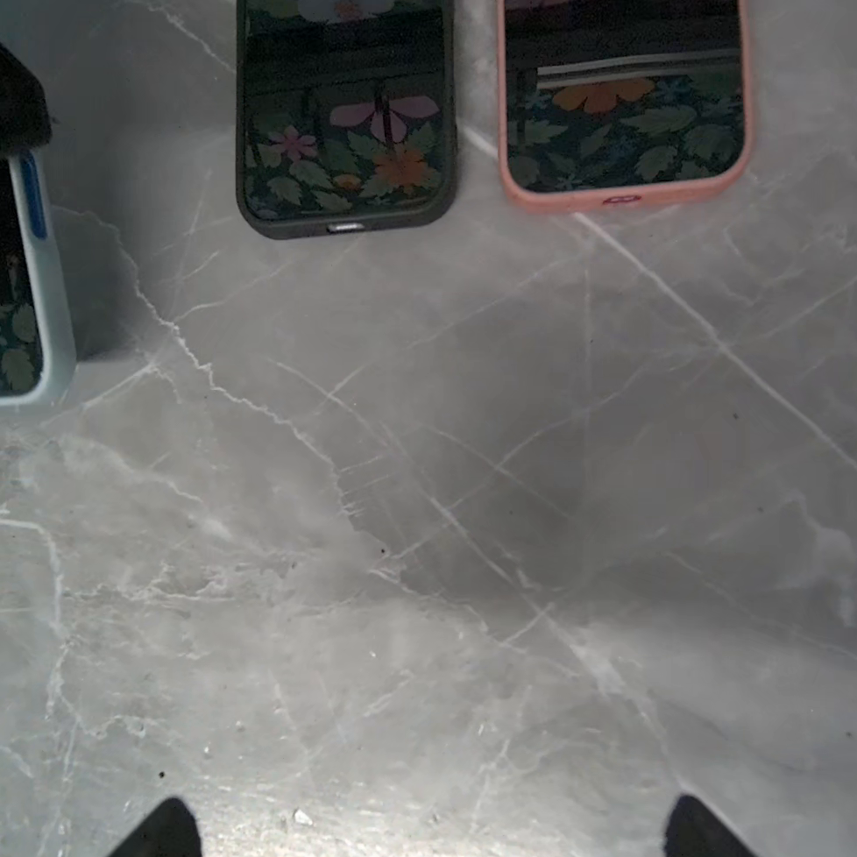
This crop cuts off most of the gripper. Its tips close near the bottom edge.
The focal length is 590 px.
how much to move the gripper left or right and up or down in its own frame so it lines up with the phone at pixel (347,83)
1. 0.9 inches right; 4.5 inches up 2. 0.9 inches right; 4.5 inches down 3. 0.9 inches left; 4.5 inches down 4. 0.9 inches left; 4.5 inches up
4. 0.9 inches left; 4.5 inches up
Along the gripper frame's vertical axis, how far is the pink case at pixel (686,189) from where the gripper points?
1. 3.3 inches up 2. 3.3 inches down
1. 3.3 inches up
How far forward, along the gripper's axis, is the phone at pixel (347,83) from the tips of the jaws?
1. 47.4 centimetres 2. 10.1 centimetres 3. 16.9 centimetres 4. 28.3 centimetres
3. 16.9 centimetres
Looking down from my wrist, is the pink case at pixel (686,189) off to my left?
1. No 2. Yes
1. No
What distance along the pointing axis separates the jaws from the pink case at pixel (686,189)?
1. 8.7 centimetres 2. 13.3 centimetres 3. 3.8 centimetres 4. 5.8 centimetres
2. 13.3 centimetres
